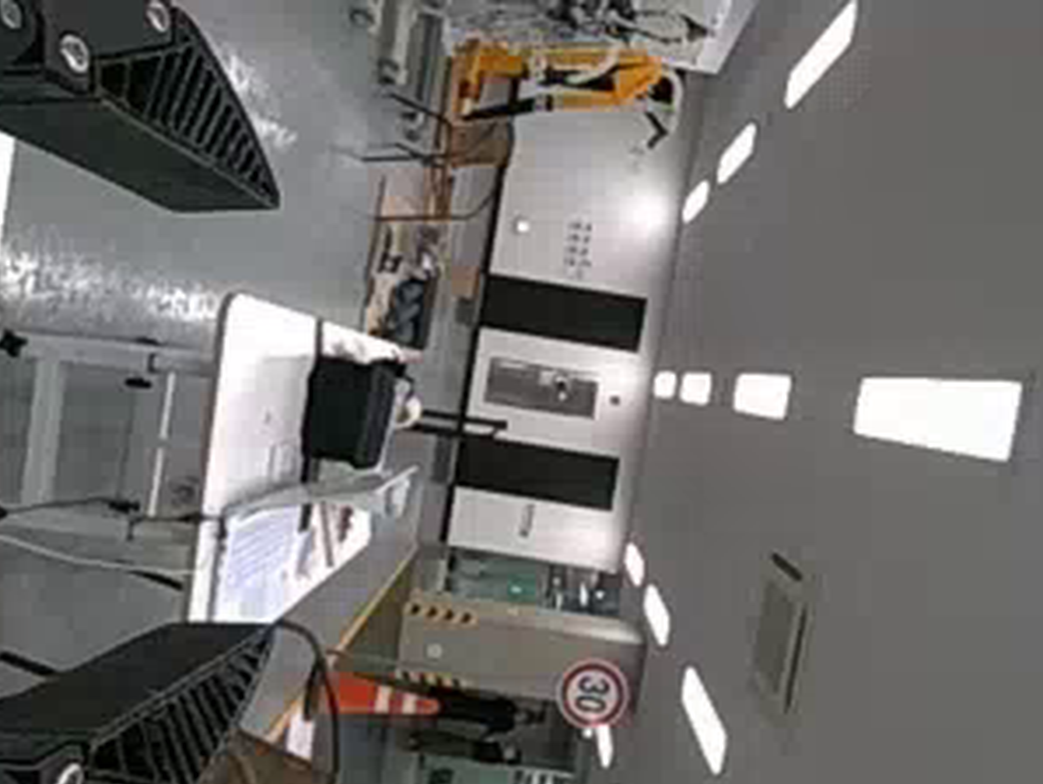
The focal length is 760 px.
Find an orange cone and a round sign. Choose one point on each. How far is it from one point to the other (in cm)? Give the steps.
Orange cone: pixel (365, 698), depth ≈ 480.8 cm
Round sign: pixel (593, 684), depth ≈ 516.5 cm
Difference in the image plane ≈ 146.8 cm
Depth difference = 516.5 − 480.8 = 35.7 cm
Distance = √(difference in the image plane² + depth difference²) = √(146.8² + 35.7²) = 151.1 cm
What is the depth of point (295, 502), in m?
1.253
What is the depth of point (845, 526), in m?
3.616
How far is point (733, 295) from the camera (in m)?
6.305
